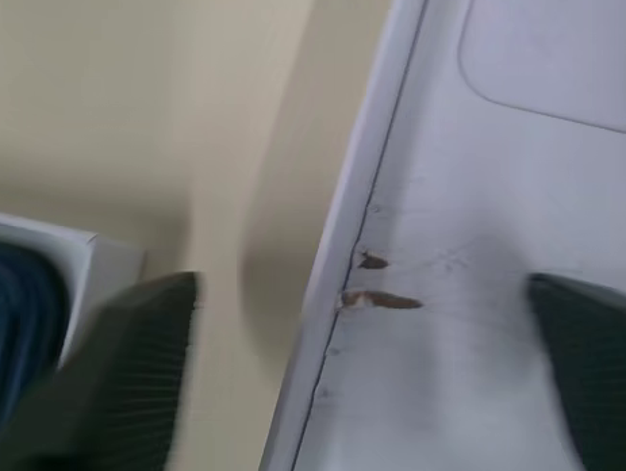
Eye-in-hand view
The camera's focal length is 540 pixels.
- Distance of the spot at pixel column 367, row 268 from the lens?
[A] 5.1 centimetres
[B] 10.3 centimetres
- [B] 10.3 centimetres
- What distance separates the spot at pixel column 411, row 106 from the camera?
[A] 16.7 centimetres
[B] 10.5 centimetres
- [B] 10.5 centimetres
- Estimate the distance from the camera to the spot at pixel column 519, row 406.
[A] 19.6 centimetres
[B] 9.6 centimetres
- [B] 9.6 centimetres
